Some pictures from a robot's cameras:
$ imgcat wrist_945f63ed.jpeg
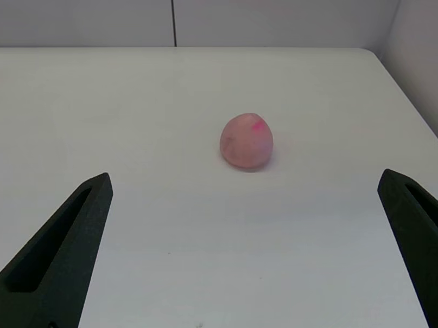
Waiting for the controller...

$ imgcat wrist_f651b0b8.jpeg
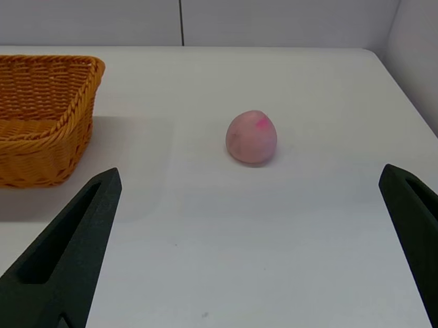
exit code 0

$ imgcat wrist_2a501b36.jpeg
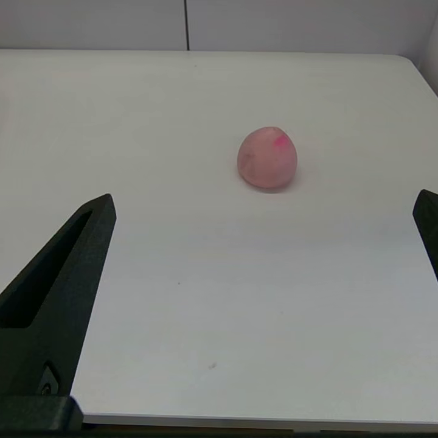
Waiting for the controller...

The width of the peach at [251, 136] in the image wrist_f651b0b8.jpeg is 6 centimeters.
